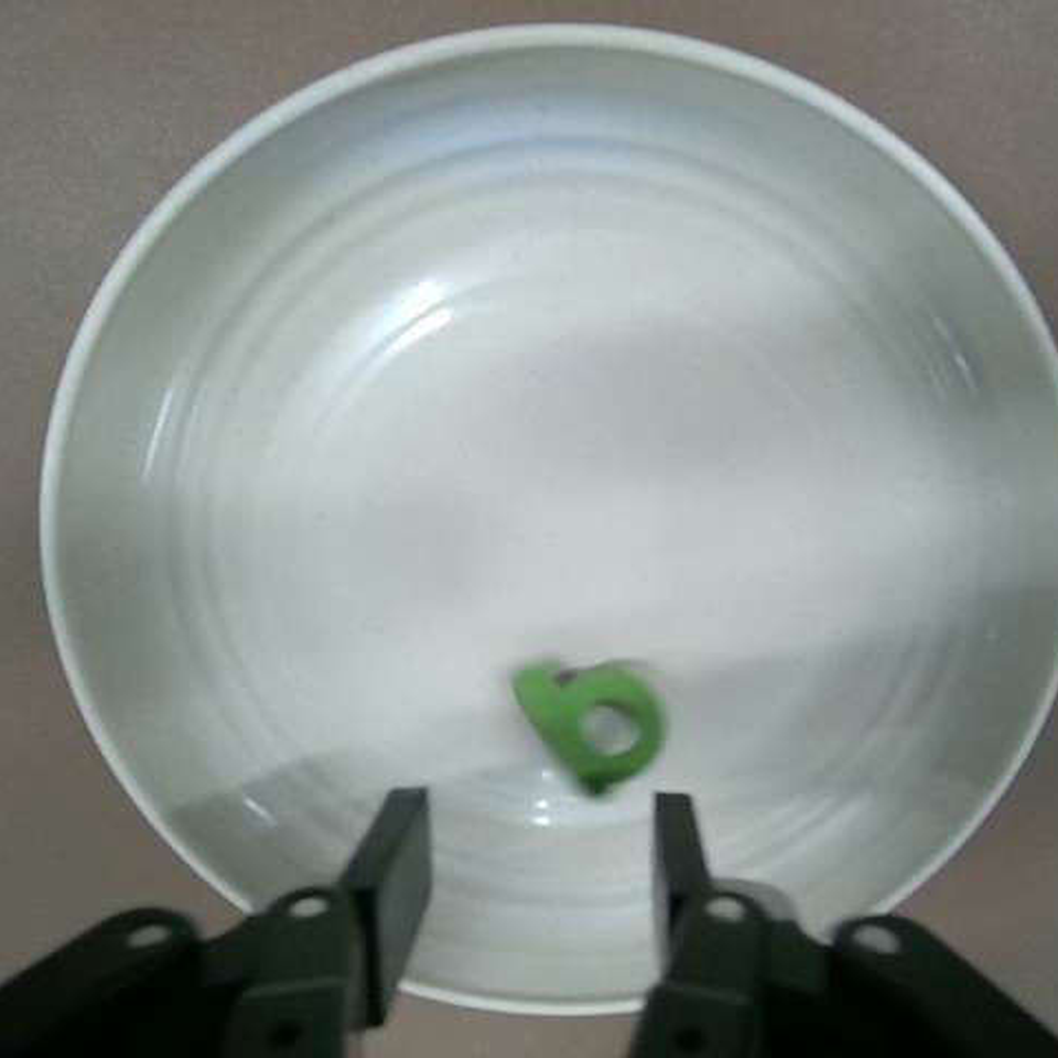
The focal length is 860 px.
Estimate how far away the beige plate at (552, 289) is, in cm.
16.0
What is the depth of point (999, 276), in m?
0.146
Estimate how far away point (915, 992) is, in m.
0.099
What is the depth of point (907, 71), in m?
0.159
